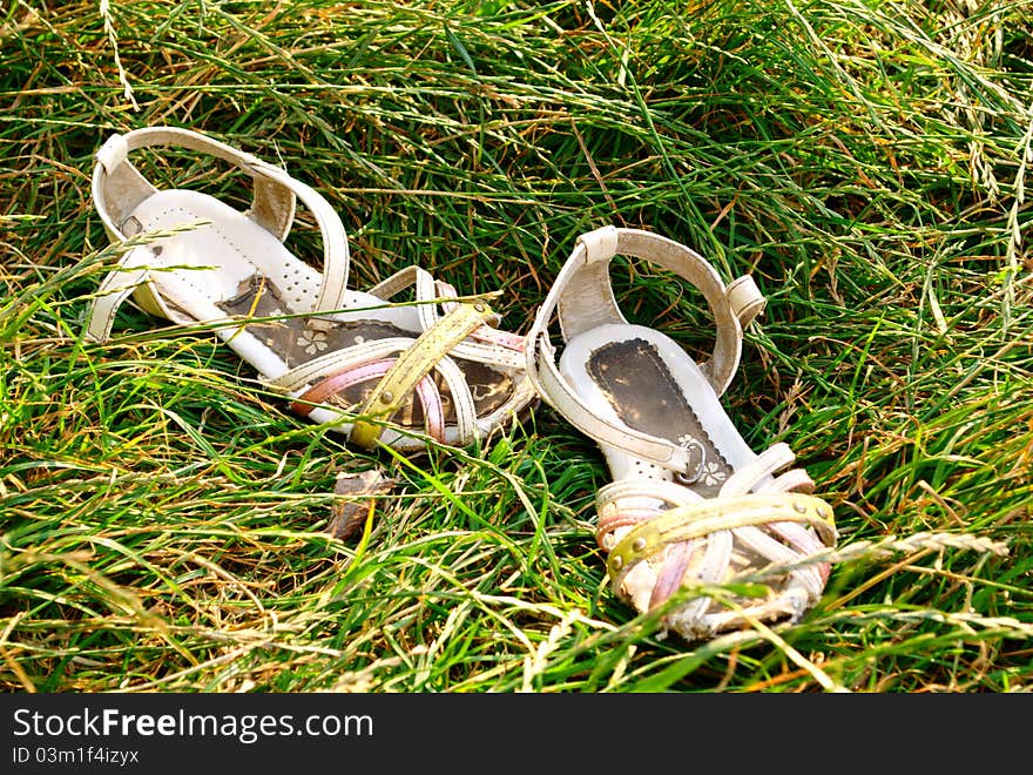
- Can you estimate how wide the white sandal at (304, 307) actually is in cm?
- 7.4 centimeters.
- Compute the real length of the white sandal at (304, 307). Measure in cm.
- 20.4 centimeters.
